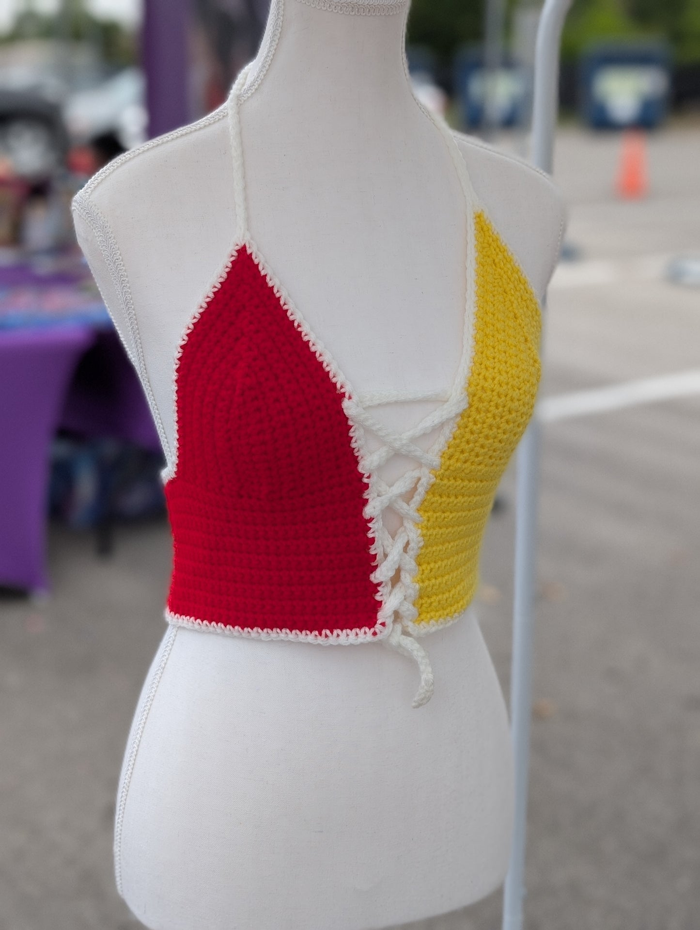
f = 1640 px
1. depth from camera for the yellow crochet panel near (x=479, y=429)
The yellow crochet panel near (x=479, y=429) sits about 1.35 m away.
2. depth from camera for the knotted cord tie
The knotted cord tie sits about 1.33 m away.
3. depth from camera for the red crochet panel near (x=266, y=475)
The red crochet panel near (x=266, y=475) sits about 1.30 m away.
